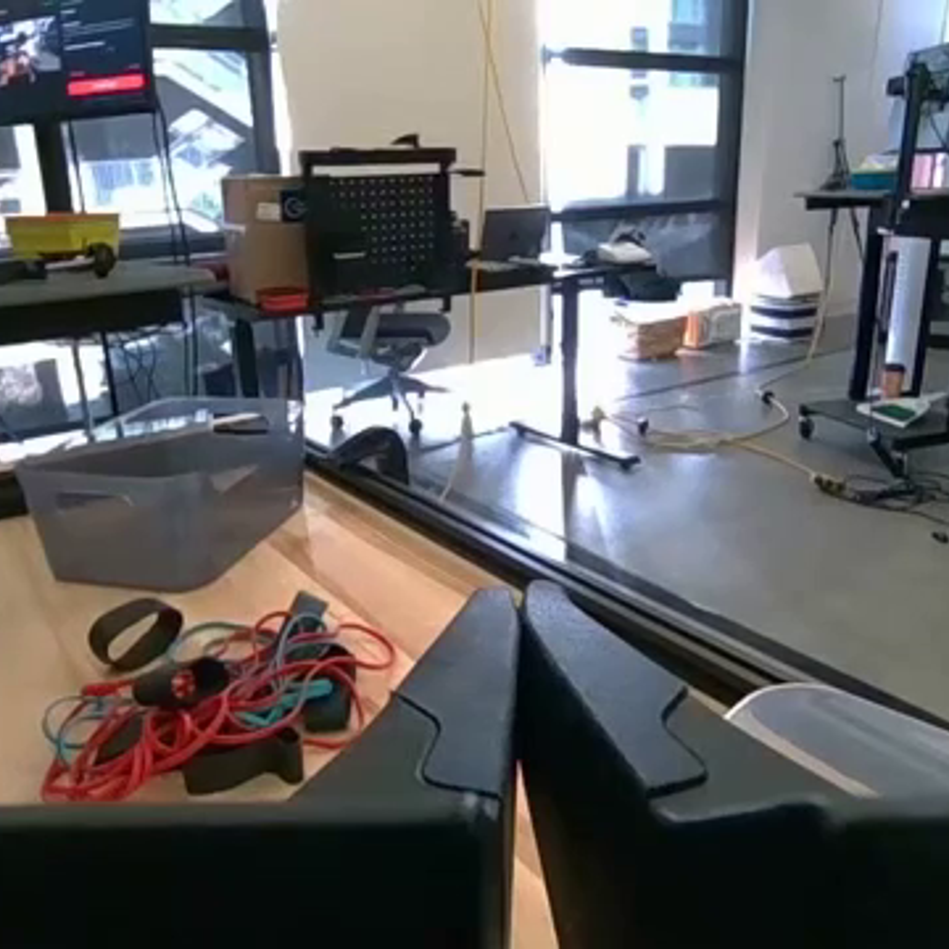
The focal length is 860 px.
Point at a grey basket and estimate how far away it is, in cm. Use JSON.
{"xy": [156, 499], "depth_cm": 52.7}
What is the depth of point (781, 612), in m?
2.245
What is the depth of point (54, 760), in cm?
38.5
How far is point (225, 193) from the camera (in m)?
2.492
